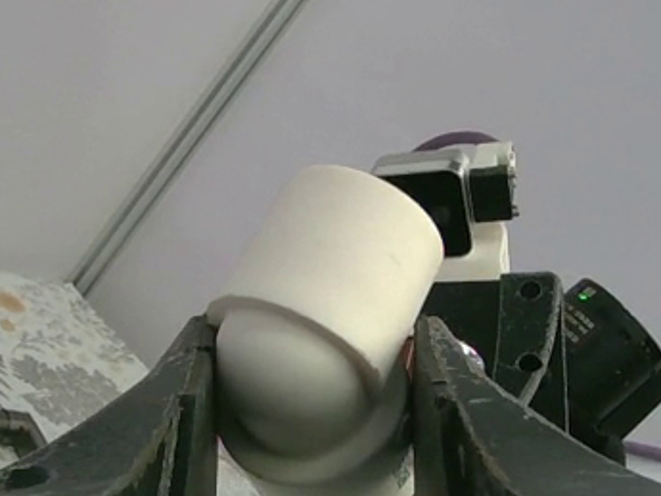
farther from camera (point (x=625, y=217) vs point (x=334, y=357)): point (x=625, y=217)
measured distance point (x=554, y=403) to point (x=52, y=54): 686 mm
point (x=301, y=236) camera depth: 136 mm
true distance point (x=301, y=236) to point (x=334, y=357): 23 mm
point (x=52, y=54) depth estimate: 782 mm
